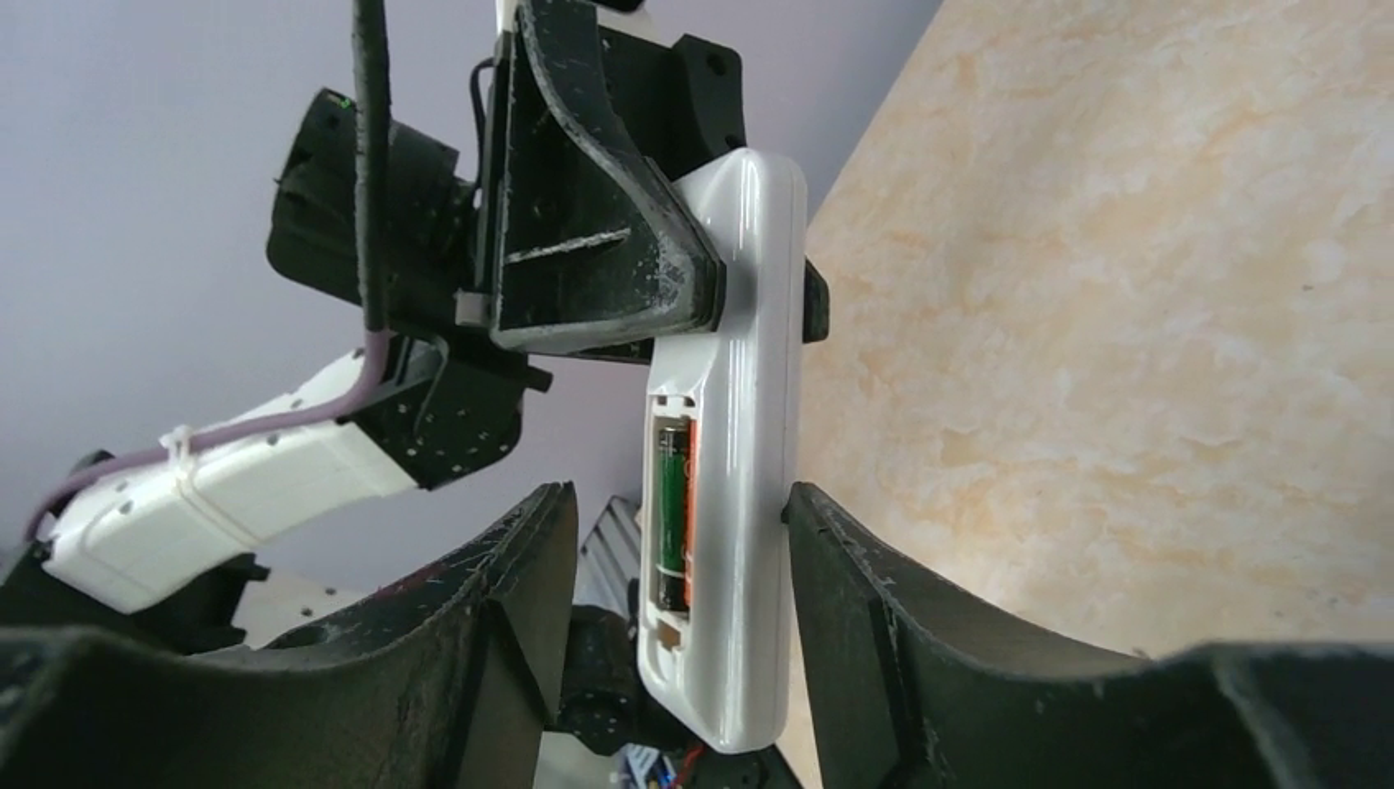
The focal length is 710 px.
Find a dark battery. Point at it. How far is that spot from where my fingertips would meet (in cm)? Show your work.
Where the fingertips would meet: pixel (678, 497), depth ≈ 14.9 cm
Dark battery: pixel (674, 436), depth ≈ 16.5 cm
Forward = object depth − fingertip depth = 16.5 − 14.9 = 1.6 cm
Right of the fingertips ≈ -0.1 cm
Down from the fingertips ≈ -1.2 cm
Total distance = √(forward² + right² + down²) = √(1.6² + (-0.1)² + (-1.2)²) = 2.0 cm
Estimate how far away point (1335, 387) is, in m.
0.323
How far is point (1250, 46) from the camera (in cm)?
42.6
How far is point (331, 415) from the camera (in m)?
0.310
